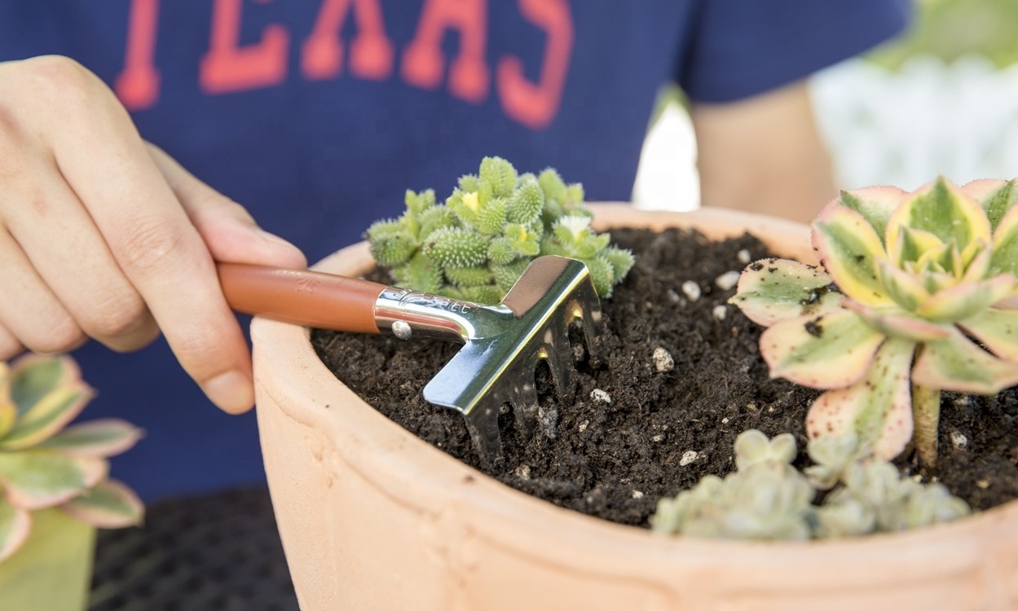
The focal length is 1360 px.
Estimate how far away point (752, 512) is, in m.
0.26
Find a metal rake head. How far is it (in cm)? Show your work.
Pixel: (517, 351)
Edge pixels: (466, 424), (583, 264)
Apparent span = √((583 − 466)² + (424 − 264)²) = 198 px
Real span ≈ 4.7 cm
Depth = focal length × real span ÷ apparent span = 1360 × 4.7 ÷ 198 = 32.3 cm
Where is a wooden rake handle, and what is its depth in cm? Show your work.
Pixel: (302, 297)
Edge pixels: (219, 281), (374, 309)
Apparent span = √((374 − 219)² + (309 − 281)²) = 158 px
Real span ≈ 4.0 cm
Depth = focal length × real span ÷ apparent span = 1360 × 4.0 ÷ 158 = 34.4 cm
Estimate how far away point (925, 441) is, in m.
0.30
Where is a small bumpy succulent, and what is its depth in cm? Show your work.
Pixel: (794, 494)
Edge pixels: (659, 500), (956, 497)
Apparent span = √((956 − 659)² + (500 − 497)²) = 297 px
Real span ≈ 5.8 cm
Depth = focal length × real span ÷ apparent span = 1360 × 5.8 ÷ 297 = 26.6 cm
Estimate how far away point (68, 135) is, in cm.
37.0
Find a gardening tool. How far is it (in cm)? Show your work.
Pixel: (454, 320)
Edge pixels: (222, 286), (592, 347)
Apparent span = √((592 − 222)² + (347 − 286)²) = 375 px
Real span ≈ 9.2 cm
Depth = focal length × real span ÷ apparent span = 1360 × 9.2 ÷ 375 = 33.4 cm
